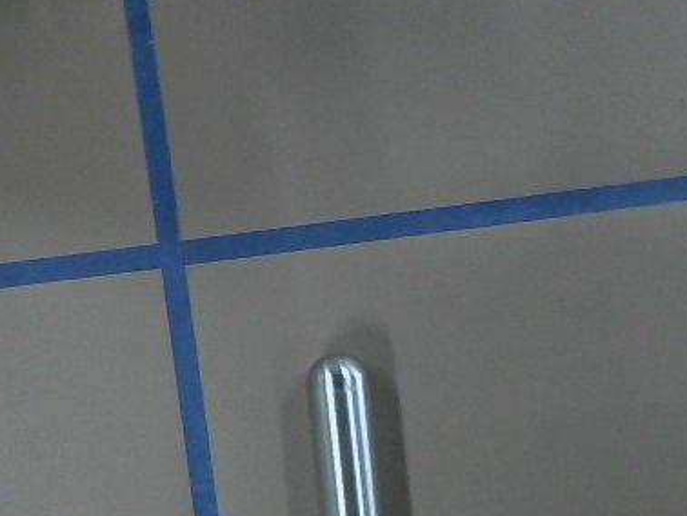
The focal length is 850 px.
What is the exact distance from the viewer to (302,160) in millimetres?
336

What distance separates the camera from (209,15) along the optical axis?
0.339 m

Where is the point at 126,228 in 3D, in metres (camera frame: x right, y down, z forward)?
(-0.086, -0.012, 0.333)

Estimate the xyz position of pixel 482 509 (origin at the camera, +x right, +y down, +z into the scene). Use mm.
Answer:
(55, 99, 328)

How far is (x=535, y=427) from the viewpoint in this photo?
0.331 metres

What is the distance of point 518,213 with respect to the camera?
0.336 metres

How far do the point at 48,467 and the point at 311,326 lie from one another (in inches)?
4.72

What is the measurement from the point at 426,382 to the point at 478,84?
0.118 m

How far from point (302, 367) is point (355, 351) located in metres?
0.022

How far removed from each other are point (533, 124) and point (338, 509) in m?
0.166

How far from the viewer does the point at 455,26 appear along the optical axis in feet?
1.117

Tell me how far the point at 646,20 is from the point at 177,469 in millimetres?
252

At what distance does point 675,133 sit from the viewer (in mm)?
339

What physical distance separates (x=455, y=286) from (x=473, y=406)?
48 mm

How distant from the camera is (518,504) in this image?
0.329 m

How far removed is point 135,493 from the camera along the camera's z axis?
0.326 metres

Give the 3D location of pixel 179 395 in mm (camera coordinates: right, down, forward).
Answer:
(-65, 54, 329)

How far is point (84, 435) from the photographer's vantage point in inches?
12.88
